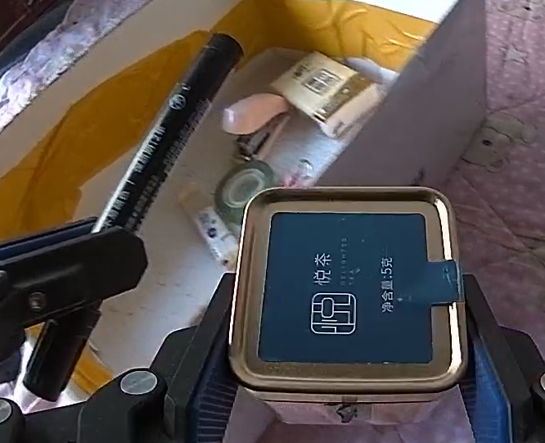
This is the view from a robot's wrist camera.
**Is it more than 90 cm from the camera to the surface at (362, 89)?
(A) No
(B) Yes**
(A) No

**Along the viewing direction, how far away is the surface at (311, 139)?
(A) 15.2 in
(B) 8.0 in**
(A) 15.2 in

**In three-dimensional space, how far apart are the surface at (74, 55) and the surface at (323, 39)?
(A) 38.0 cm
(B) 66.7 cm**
(A) 38.0 cm

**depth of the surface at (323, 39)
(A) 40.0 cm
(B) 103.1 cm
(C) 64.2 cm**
(A) 40.0 cm

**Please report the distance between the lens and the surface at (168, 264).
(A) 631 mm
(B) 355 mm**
(B) 355 mm

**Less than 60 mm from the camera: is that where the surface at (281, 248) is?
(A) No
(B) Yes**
(A) No

